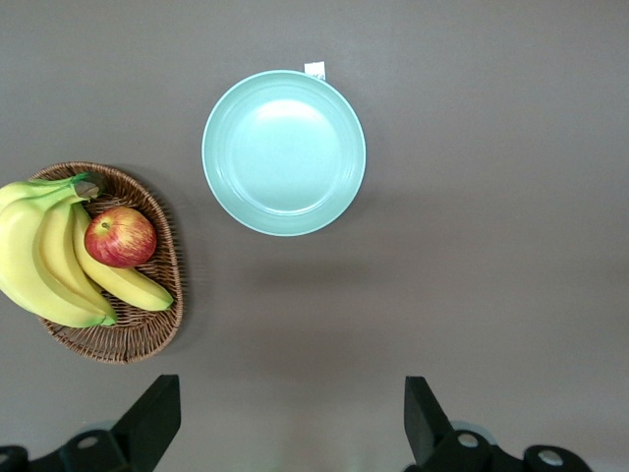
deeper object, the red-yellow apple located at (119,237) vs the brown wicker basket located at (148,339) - the brown wicker basket
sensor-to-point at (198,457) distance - 629 millimeters
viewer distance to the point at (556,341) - 558 millimeters
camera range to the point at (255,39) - 448 millimeters
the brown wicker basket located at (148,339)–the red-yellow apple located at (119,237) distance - 175 millimeters
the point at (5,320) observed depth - 556 millimeters
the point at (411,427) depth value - 139 millimeters
